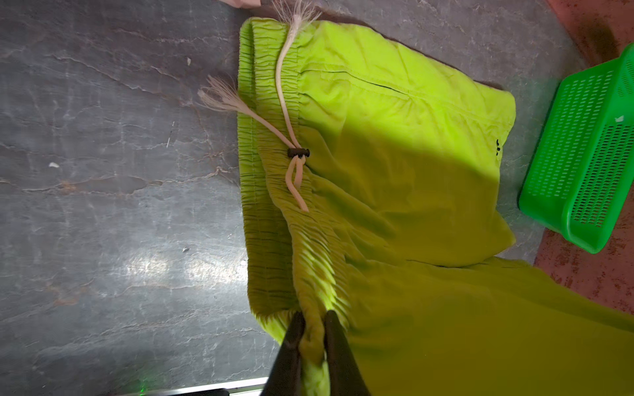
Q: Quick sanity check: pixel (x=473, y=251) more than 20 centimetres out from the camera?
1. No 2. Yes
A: 2
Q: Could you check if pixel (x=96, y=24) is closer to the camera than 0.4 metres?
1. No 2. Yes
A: 2
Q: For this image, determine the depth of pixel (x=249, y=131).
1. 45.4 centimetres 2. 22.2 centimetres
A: 2
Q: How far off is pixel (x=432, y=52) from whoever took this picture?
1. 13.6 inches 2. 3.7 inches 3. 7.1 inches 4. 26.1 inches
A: 1
